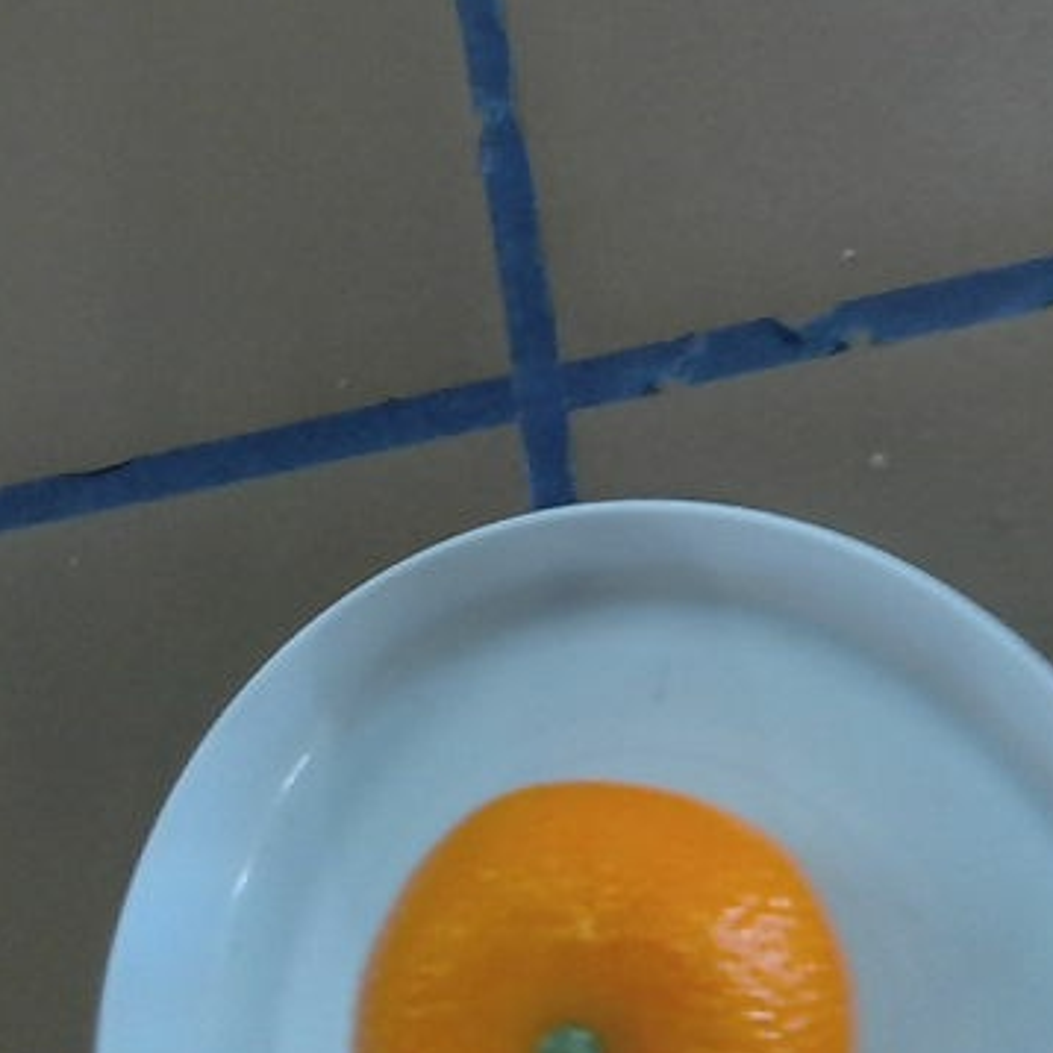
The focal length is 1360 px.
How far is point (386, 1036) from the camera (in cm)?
21.2
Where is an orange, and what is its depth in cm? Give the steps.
Pixel: (607, 995)
Edge pixels: (366, 985), (848, 985)
Span in the image = 848 − 366 = 482 px
True span ≈ 7.6 cm
Distance = focal length × true span / span in the image = 1360 × 7.6 / 482 = 21.4 cm
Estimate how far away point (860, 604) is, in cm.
23.0
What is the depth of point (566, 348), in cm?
26.7
